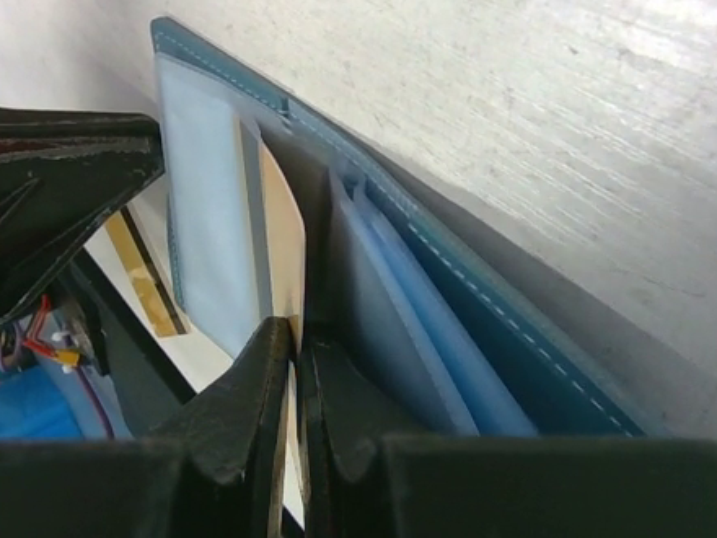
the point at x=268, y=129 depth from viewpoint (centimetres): 14.1
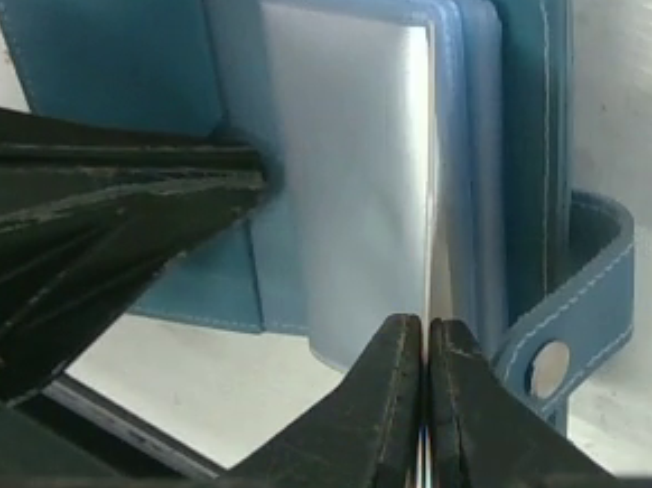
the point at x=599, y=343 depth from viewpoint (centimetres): 16.7
